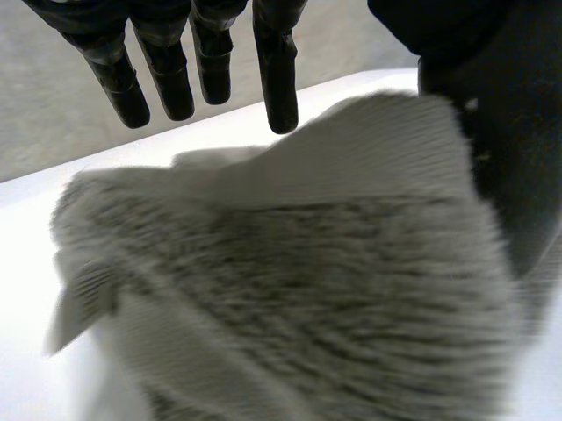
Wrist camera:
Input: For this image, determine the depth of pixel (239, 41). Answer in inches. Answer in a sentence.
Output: The camera is separated from pixel (239, 41) by 26.6in.
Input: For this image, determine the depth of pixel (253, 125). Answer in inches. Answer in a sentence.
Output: The camera is separated from pixel (253, 125) by 22.4in.
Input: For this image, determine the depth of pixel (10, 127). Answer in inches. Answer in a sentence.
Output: The camera is separated from pixel (10, 127) by 19.4in.
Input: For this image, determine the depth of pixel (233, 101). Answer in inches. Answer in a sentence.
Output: The camera is separated from pixel (233, 101) by 27.5in.
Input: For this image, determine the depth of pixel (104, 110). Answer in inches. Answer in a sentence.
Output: The camera is separated from pixel (104, 110) by 22.1in.
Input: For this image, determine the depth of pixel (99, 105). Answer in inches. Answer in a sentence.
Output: The camera is separated from pixel (99, 105) by 21.9in.
